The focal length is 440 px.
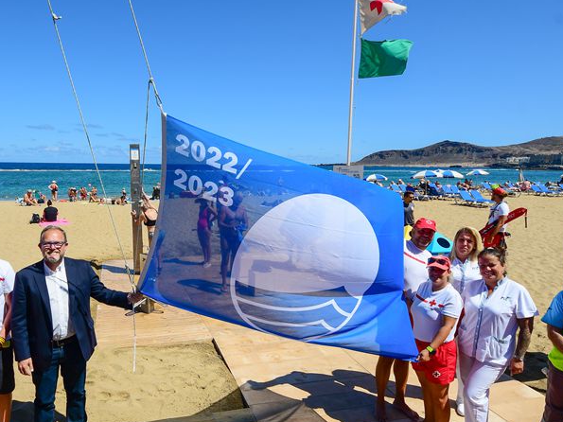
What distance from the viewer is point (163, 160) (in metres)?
3.55

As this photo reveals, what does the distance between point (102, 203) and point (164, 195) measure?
79.2 feet

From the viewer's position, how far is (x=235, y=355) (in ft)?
18.6

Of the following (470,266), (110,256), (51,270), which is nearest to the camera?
(51,270)

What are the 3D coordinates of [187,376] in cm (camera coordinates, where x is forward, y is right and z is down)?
(517, -114, 200)

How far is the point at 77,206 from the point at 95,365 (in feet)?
63.0

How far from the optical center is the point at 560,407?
3.80 metres

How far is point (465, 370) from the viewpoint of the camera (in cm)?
393

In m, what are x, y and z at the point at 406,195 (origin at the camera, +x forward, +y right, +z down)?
(11.31, 3.00, -0.36)

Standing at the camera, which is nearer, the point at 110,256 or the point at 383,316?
the point at 383,316

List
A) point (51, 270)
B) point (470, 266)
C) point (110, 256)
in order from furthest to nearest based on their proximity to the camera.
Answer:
point (110, 256), point (470, 266), point (51, 270)

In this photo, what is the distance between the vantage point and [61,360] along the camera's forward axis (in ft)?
10.8

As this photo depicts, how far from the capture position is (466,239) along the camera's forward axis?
4.45m

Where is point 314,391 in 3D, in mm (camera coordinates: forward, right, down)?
(4844, 352, 1984)

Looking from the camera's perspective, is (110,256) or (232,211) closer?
(232,211)

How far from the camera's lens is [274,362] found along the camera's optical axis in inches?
217

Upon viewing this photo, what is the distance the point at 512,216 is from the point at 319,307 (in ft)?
18.9

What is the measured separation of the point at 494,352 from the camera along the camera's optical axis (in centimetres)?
378

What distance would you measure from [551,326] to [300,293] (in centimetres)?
197

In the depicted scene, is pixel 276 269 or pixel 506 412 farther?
pixel 506 412

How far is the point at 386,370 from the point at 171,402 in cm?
227

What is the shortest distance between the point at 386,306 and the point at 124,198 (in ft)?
101

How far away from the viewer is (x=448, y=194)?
38.3 m
